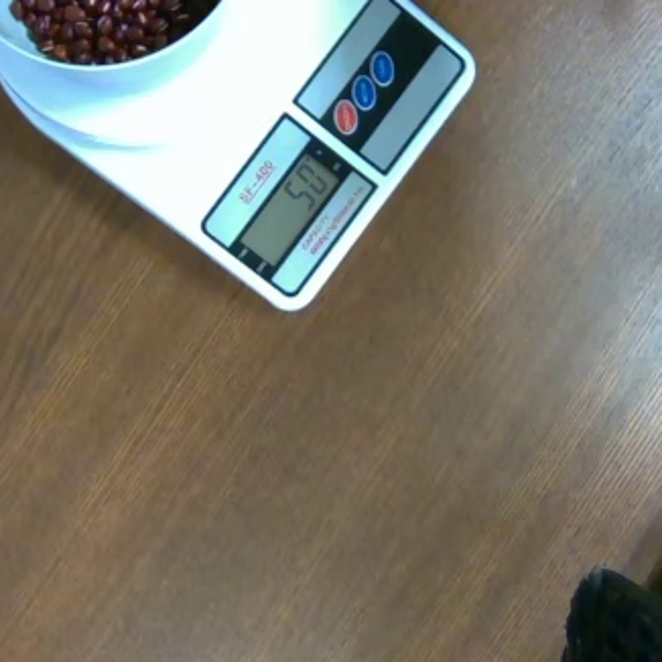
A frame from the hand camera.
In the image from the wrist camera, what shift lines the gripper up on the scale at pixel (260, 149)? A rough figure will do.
To line the gripper up with the scale at pixel (260, 149), it should move 0 in left and 1 in up.

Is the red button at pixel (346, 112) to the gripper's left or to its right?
The red button at pixel (346, 112) lies to the gripper's right.

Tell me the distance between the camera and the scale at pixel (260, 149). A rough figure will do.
The scale at pixel (260, 149) is at a depth of 12 in.

